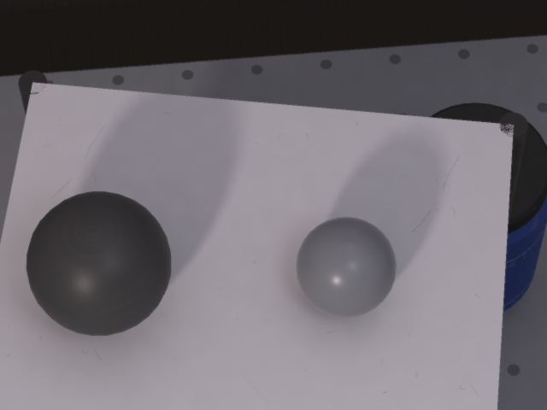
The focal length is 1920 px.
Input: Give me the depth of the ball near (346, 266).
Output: 29.1 in
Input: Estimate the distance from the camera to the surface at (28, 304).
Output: 30.5 in
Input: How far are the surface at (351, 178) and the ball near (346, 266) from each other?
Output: 2.8 in
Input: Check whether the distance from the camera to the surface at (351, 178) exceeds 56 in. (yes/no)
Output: No
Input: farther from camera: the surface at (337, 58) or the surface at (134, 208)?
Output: The surface at (337, 58)
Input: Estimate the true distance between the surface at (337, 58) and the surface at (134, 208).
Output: 20.5 in
